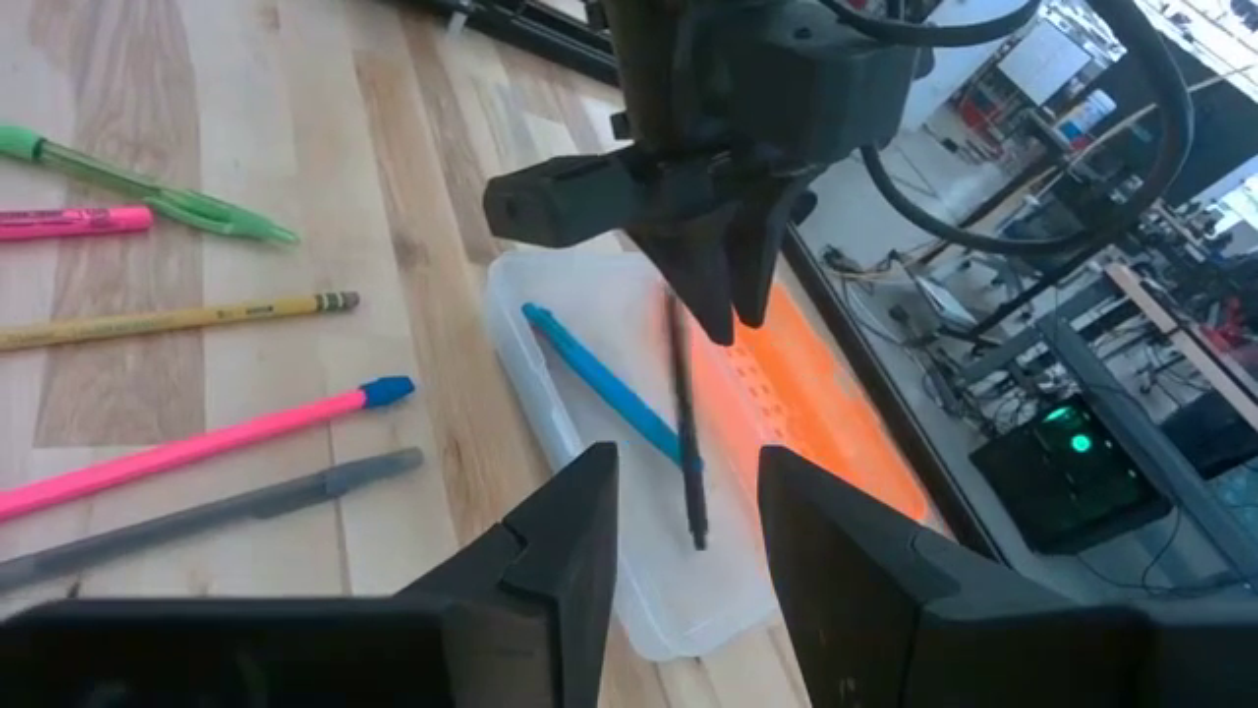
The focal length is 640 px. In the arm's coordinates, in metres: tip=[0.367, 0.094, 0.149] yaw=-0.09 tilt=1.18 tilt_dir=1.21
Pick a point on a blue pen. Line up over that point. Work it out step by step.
Blue pen: pixel (578, 356)
Where the gripper would land: (382, 697)
Error right in the image ≈ 0.059 m
Error up in the image ≈ 0.180 m
Image right, in the arm's axes = (cos(yaw), sin(yaw)) = (cos(-0.09), sin(-0.09)) = (0.996, -0.090)
Image up, in the arm's axes = (-sin(yaw), cos(yaw)) = (0.090, 0.996)
Move = error right × image right + error up × image up = 0.059 × (0.996, -0.090) + 0.180 × (0.090, 0.996) = (0.075, 0.174) m
Goal = tip + move = (0.367, 0.094) + (0.075, 0.174) = (0.442, 0.268) m
Distance to move = √(0.075² + 0.174²) = 0.189 m
Lined up to begin with (within 0.02 m)? 0.189 ≥ 0.02, so no
